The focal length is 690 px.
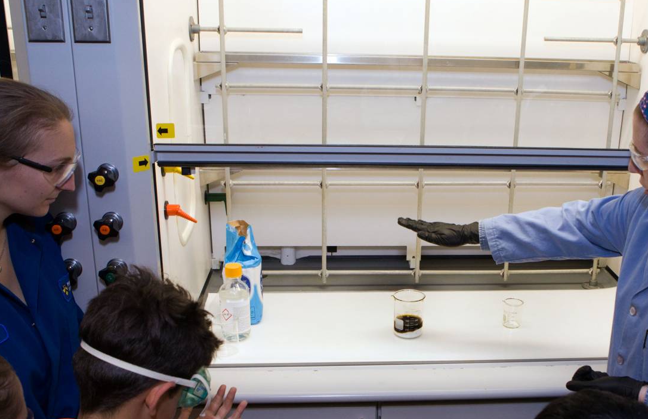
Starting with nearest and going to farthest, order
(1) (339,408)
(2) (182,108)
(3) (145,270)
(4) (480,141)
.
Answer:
(3) (145,270), (1) (339,408), (2) (182,108), (4) (480,141)

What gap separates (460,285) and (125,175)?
125 cm

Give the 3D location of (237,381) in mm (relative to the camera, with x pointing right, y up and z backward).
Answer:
(-224, -452, -1813)

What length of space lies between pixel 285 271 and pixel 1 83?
1.26 m

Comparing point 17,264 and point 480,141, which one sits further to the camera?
point 480,141

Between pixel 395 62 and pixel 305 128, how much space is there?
44cm

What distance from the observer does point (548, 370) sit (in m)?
1.81

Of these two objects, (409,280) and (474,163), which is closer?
(474,163)

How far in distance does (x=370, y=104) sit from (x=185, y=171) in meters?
0.97

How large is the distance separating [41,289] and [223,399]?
1.57 feet

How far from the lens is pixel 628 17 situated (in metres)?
2.67

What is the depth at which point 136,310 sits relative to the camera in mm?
1272

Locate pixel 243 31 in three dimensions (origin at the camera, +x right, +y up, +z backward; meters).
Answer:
(-0.29, 0.65, -2.67)

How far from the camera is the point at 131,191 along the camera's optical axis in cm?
182

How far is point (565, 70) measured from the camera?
2659 mm

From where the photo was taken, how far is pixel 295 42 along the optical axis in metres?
2.73

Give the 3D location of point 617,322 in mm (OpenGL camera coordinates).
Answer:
(731, -280, -1620)

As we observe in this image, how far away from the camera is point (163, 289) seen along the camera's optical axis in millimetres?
1325

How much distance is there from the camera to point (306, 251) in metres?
2.72

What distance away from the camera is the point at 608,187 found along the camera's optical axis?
2.73 meters

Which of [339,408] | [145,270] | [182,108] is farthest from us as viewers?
[182,108]

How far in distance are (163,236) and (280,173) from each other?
756 mm

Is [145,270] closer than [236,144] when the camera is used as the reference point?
Yes
